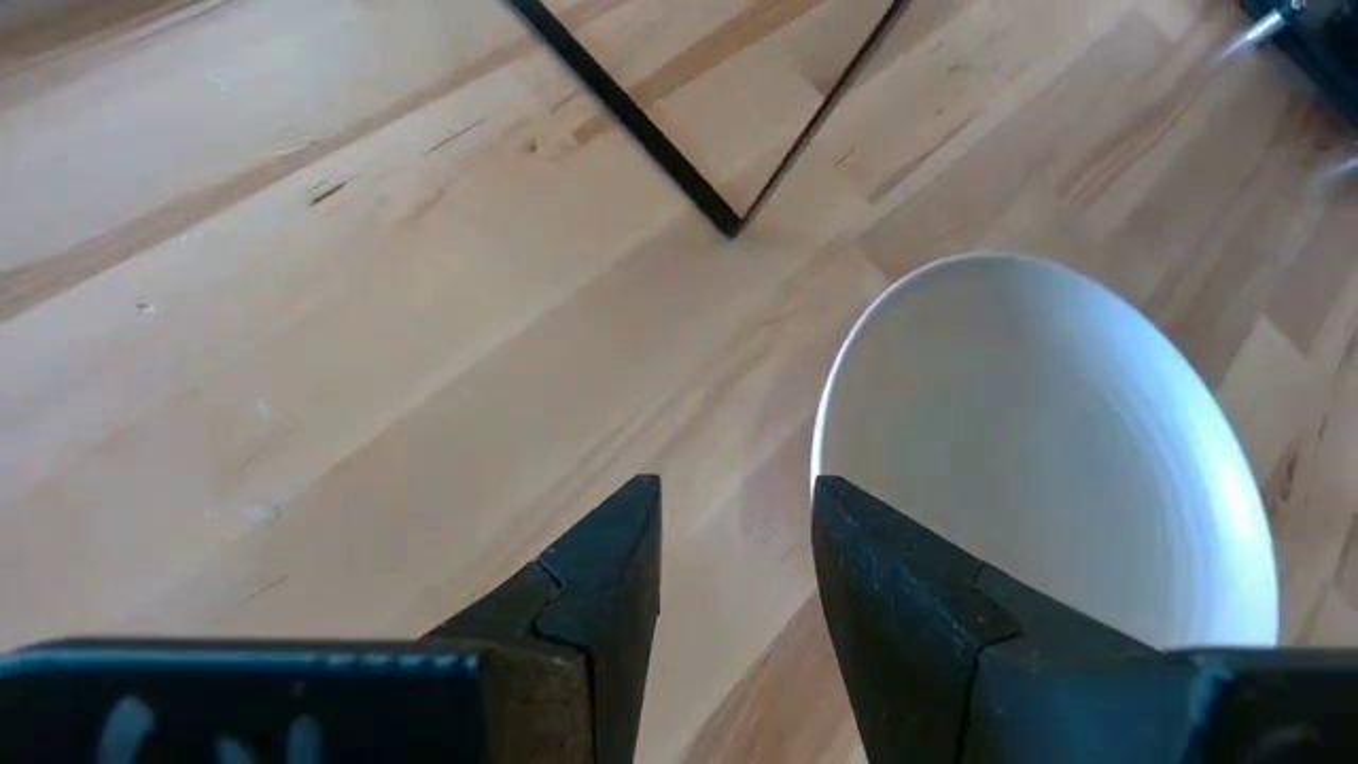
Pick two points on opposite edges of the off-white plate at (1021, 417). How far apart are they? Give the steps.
Actual span ~ 18.7 cm
Edge pixels: (855, 327), (1269, 538)
Span in pixels = sqrt((1269 - 855)**2 + (538 - 327)**2) = 465 px
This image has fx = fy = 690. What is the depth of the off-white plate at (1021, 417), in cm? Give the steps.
Distance = focal length * actual span / span in pixels = 690 * 18.7 / 465 = 27.7 cm
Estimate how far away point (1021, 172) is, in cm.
33.8
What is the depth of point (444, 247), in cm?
23.6
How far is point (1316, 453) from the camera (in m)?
0.34
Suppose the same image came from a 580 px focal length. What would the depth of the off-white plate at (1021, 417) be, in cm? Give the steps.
Distance = focal length * actual span / span in pixels = 580 * 18.7 / 465 = 23.3 cm
